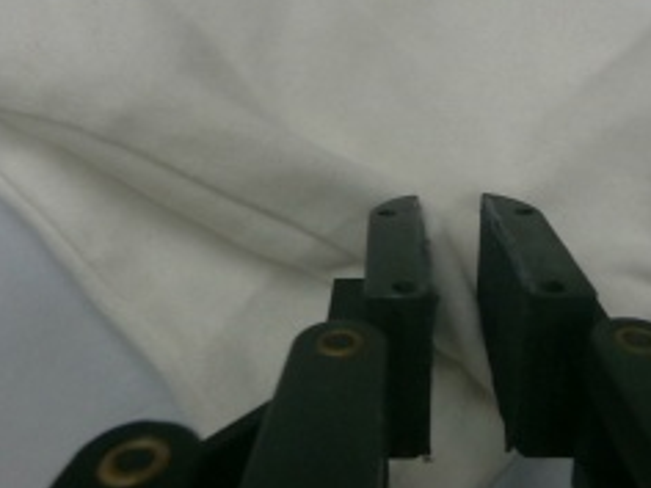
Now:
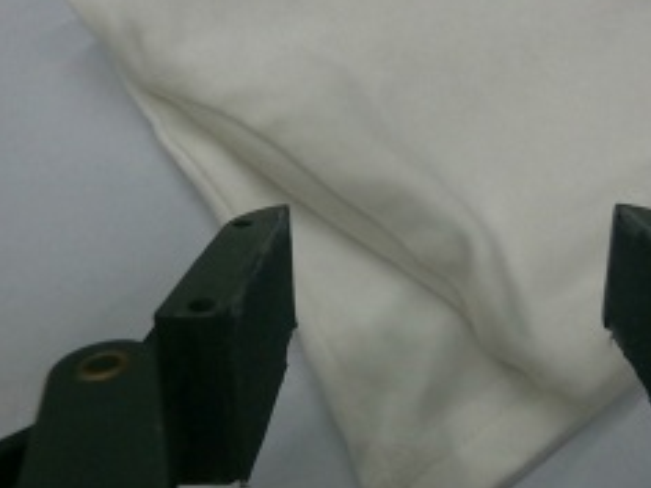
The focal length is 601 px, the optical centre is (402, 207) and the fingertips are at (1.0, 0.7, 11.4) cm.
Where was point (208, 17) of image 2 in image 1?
out of view
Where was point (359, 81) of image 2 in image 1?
[216, 40]
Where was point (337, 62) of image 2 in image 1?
[181, 17]
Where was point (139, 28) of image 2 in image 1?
out of view
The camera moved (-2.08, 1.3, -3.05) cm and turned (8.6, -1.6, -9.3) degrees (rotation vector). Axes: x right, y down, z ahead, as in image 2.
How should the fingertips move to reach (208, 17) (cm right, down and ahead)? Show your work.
In image 1: out of view, so can't triangulate
Estimated depth ≈ 15.8 cm
Right of the camera = (x − centre x) × depth ÷ focal length = (208 − 402) × 15.8 ÷ 601 = -5.1 cm
Down from the camera = (y − centre y) × depth ÷ focal length = (17 − 207) × 15.8 ÷ 601 = -5.0 cm
From the fingertips = (right, down, depth) − fingertips = (-5.1, -5.0, 15.8) − (1.0, 0.7, 11.4) = (-6.1, -5.7, 4.4) cm
Between the fingers? no
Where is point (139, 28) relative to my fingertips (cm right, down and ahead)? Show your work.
In image 1: out of view, so can't triangulate
Estimated depth ≈ 15.6 cm
Right of the camera = (x − centre x) × depth ÷ focal length = (139 − 402) × 15.6 ÷ 601 = -6.8 cm
Down from the camera = (y − centre y) × depth ÷ focal length = (28 − 207) × 15.6 ÷ 601 = -4.6 cm
From the fingertips = (right, down, depth) − fingertips = (-6.8, -4.6, 15.6) − (1.0, 0.7, 11.4) = (-7.8, -5.3, 4.2) cm
Between the fingers? no
